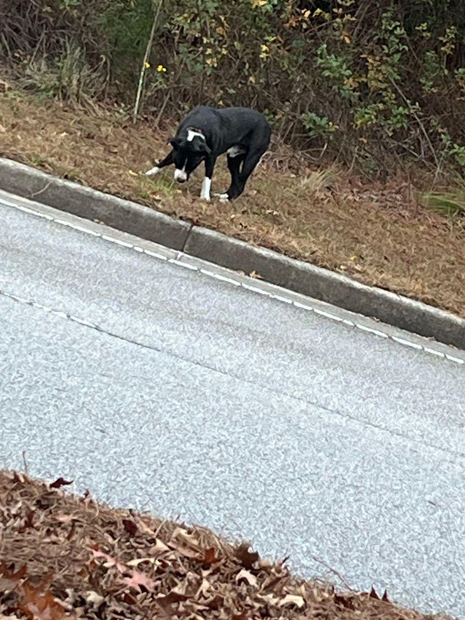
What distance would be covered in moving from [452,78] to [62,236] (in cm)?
930

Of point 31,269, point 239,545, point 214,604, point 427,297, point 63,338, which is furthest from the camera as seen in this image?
point 427,297

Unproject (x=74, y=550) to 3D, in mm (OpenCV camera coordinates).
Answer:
(-452, 690, 3229)

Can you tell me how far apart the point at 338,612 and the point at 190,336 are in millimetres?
3539

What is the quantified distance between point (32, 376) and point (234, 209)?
17.8 ft

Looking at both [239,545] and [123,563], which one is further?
[239,545]

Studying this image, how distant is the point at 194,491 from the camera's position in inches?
179

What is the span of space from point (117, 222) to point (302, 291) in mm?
1624

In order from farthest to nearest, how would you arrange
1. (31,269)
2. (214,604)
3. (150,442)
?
1. (31,269)
2. (150,442)
3. (214,604)

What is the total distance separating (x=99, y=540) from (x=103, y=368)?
92.4 inches

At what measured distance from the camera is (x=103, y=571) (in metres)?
3.14

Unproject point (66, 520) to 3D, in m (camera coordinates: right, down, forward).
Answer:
(-0.51, 0.65, 3.50)

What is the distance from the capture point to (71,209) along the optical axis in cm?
928

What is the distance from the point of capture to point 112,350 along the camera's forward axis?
6086 millimetres

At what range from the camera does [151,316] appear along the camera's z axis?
23.1ft

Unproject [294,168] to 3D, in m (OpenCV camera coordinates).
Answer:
(0.78, -1.79, 14.24)

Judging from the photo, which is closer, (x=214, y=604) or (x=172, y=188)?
(x=214, y=604)

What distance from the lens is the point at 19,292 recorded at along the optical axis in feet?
21.8

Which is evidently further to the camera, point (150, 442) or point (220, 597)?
point (150, 442)

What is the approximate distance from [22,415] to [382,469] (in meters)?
1.78

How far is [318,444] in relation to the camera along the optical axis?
5515mm

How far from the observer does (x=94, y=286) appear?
734cm

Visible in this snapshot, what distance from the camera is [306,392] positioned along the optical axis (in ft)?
20.9
